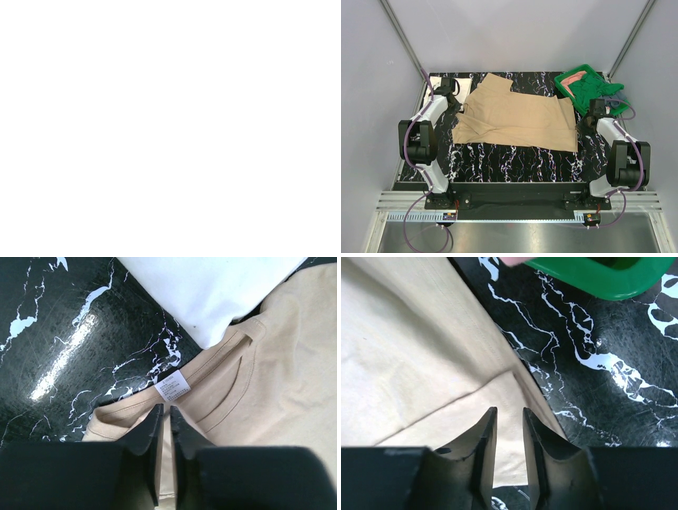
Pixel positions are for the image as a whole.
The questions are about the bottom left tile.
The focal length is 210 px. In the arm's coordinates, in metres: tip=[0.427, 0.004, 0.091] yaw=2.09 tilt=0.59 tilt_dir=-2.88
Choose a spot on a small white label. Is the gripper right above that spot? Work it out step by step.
Small white label: pixel (172, 385)
Where the gripper would land: (155, 384)
Offset right in the image ≈ 0.018 m
Offset up in the image ≈ -0.002 m
Image right, in the arm's axes = (cos(yaw), sin(yaw)) = (cos(2.09), sin(2.09)) = (-0.496, 0.868)
Image up, in the arm's axes = (-sin(yaw), cos(yaw)) = (-0.868, -0.496)
Move = offset right × image right + offset up × image up = 0.018 × (-0.496, 0.868) + (-0.002) × (-0.868, -0.496) = (-0.007, 0.017) m
Goal = tip + move = (0.427, 0.004) + (-0.007, 0.017) = (0.420, 0.021) m
Distance to move = √((-0.007)² + 0.017²) = 0.018 m
Lined up (within 0.02 m)? 0.018 < 0.02, so yes
